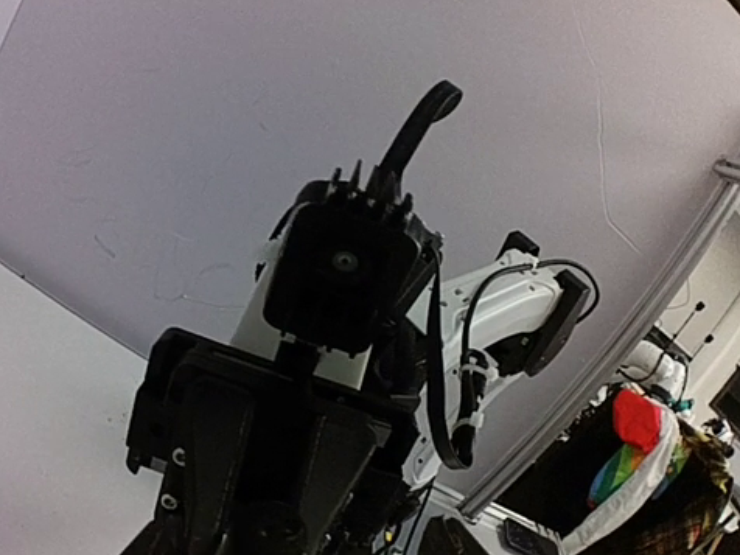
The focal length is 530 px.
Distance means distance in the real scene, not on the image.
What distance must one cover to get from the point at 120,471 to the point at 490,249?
1.844 ft

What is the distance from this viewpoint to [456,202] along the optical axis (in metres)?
0.711

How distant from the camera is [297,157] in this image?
684 mm

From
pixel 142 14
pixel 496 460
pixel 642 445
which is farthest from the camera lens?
pixel 642 445

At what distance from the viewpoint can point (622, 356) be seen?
787 millimetres

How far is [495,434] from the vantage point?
846mm

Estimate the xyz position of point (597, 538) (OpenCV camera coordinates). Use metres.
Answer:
(0.678, 0.749, 1.323)

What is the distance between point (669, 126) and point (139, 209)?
0.785 metres

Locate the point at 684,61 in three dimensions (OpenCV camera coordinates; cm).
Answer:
(47.4, -31.3, 65.0)

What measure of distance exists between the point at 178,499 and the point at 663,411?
1.530 meters

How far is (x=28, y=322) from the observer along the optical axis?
0.628m

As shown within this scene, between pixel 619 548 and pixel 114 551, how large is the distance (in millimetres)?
1569

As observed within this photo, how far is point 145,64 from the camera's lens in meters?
0.632

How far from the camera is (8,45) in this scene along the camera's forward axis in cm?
60.4

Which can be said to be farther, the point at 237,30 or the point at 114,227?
the point at 114,227

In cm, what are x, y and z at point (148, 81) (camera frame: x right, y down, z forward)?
(-29.6, -26.8, 64.0)

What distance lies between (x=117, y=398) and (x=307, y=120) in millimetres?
446

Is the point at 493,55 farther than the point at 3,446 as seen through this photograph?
Yes

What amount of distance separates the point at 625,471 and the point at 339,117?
126.6 centimetres

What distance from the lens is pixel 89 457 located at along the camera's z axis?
522 millimetres

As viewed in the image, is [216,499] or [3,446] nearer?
[216,499]

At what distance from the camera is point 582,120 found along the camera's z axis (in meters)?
0.679

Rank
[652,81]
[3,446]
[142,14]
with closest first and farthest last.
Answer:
[3,446] < [142,14] < [652,81]
